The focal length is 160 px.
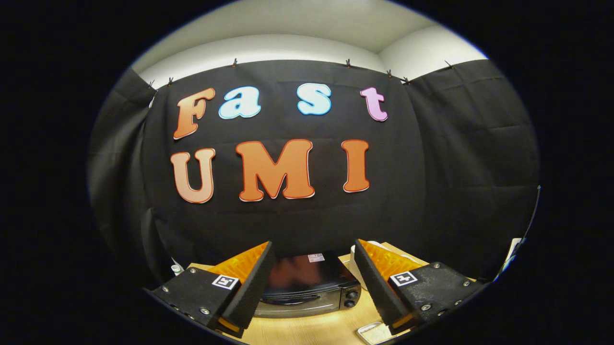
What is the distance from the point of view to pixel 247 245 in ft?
2.244

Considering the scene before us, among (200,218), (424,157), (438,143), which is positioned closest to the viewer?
(200,218)

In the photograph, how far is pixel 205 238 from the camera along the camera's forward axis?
648 mm

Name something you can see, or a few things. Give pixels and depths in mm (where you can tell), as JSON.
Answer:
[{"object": "wooden table", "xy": [312, 330]}, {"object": "toaster oven", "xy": [307, 287], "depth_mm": 281}]

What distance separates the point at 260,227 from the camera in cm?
69.3

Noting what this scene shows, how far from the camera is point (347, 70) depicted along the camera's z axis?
760 millimetres

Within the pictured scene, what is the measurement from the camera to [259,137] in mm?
680

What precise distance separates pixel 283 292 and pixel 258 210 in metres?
0.480

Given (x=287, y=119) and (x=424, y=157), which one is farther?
(x=424, y=157)

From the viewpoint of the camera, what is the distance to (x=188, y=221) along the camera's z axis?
631mm

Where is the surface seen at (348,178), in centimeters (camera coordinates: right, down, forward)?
(18.8, -0.5, 76.8)

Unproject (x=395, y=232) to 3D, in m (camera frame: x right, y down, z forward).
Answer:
(0.527, 0.385, 0.836)

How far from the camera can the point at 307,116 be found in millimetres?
718

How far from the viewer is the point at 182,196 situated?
0.619m

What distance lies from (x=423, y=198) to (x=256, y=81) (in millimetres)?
1327

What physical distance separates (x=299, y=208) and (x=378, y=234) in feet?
1.682

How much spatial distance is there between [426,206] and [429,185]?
0.167 m
